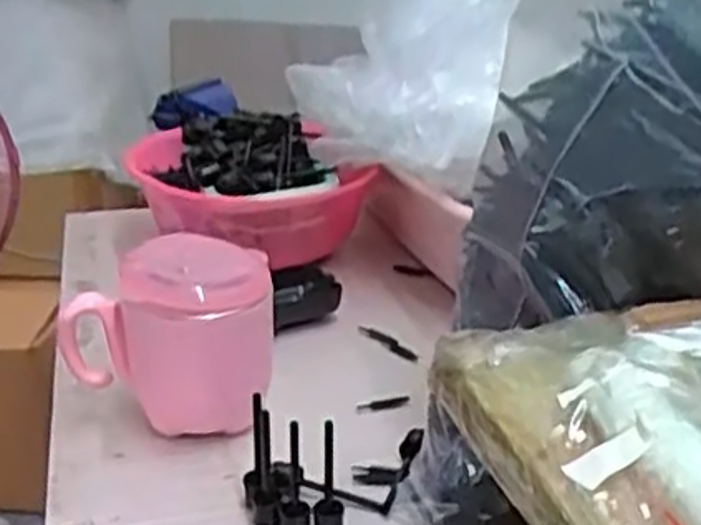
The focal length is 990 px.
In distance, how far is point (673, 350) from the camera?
0.32 m

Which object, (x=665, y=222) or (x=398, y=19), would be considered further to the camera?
(x=398, y=19)

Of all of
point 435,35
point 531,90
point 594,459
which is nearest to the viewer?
point 594,459

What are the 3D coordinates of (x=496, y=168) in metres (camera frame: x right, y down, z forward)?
(0.070, -0.045, 0.477)

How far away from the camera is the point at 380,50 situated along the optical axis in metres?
0.69

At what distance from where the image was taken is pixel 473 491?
46.4 centimetres

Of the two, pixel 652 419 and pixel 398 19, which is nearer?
pixel 652 419

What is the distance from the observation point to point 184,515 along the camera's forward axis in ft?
1.61

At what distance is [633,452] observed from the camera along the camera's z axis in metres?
0.28

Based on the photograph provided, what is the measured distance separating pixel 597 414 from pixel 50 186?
1.44 metres

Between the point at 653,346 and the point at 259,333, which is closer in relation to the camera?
the point at 653,346

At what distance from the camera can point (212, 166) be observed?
71.5 cm

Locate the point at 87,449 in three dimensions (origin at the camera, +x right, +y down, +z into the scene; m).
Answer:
(-0.143, 0.102, 0.540)

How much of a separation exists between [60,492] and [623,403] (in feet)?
1.03

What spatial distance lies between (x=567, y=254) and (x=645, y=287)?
0.04 metres

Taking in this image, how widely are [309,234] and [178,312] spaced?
0.23m

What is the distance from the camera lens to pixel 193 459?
0.53 m

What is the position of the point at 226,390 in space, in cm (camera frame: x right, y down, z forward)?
(-7.3, 7.6, 58.8)

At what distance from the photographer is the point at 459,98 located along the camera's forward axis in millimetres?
650

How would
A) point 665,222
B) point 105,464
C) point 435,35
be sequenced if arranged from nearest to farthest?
point 665,222 → point 105,464 → point 435,35

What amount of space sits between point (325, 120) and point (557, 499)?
46.7cm

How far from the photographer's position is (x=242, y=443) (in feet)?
1.73

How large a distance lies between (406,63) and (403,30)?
2.6 centimetres
